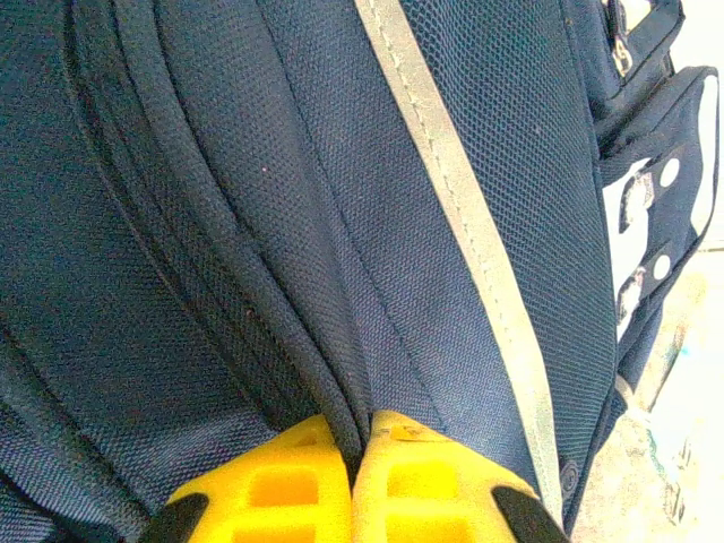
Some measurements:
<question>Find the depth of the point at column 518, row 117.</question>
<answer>11.7cm</answer>
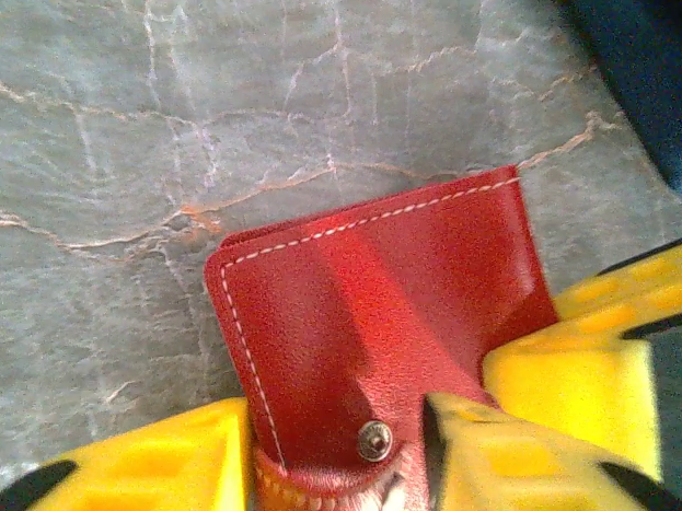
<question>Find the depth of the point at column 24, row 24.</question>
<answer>8.8cm</answer>
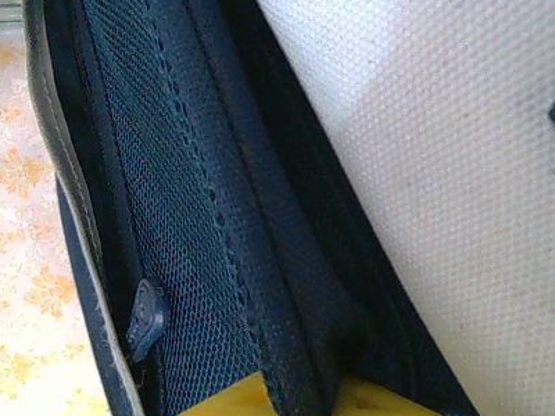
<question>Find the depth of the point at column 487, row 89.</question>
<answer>5.3cm</answer>
